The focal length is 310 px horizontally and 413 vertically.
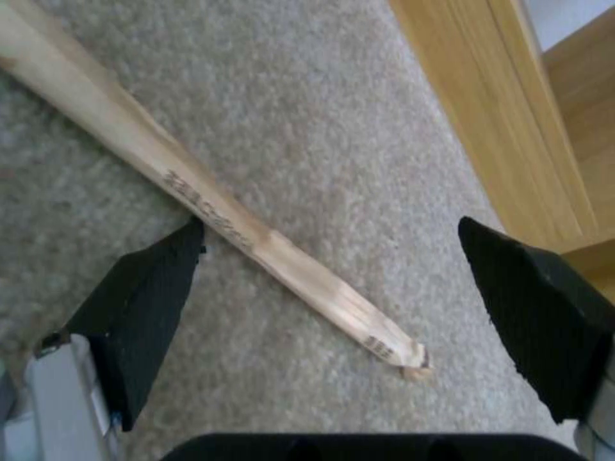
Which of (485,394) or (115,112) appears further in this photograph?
(485,394)

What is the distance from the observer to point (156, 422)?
94 millimetres

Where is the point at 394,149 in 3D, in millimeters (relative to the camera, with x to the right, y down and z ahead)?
(69, -48, 247)

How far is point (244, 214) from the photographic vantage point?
0.381ft

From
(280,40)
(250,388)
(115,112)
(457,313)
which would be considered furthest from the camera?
(457,313)

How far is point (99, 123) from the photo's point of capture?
9.1 cm

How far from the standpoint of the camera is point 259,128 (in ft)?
0.498

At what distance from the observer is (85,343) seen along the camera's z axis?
0.208 ft

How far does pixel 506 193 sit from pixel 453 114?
0.113m

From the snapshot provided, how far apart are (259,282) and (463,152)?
335 millimetres

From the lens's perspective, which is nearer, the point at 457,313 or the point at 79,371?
the point at 79,371

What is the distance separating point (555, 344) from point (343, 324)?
0.081 metres

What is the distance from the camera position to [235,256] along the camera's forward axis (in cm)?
12.5

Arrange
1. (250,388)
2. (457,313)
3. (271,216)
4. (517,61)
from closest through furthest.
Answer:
(250,388)
(271,216)
(457,313)
(517,61)

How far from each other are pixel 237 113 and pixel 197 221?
52mm

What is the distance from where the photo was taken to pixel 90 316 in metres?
0.068

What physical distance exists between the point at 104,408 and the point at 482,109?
0.398 m

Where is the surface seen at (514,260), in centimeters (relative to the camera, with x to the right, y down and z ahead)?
(6.1, 0.7, 9.2)

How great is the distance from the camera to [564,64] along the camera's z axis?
1.871 ft

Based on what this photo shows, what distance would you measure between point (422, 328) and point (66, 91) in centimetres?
20.7

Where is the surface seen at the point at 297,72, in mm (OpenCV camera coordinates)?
(-6, -70, 184)

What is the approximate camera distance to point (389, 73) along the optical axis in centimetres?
27.7

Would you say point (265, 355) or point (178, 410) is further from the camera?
point (265, 355)
